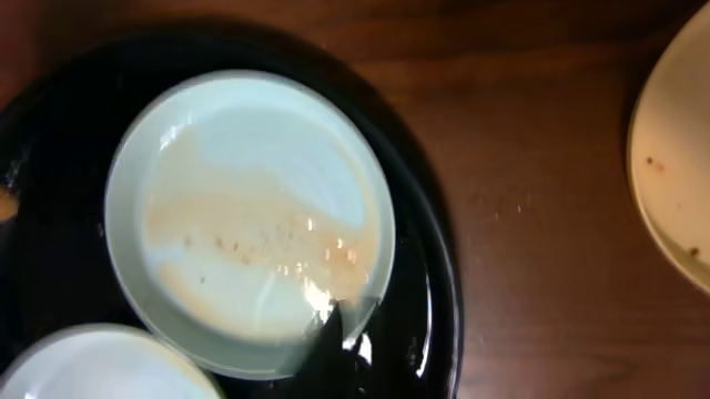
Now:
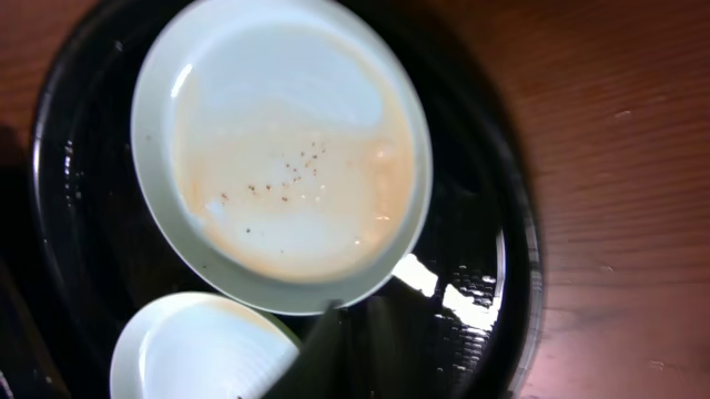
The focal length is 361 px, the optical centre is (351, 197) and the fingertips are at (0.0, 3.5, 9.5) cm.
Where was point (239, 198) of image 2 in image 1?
[203, 247]
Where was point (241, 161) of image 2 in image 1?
[213, 215]
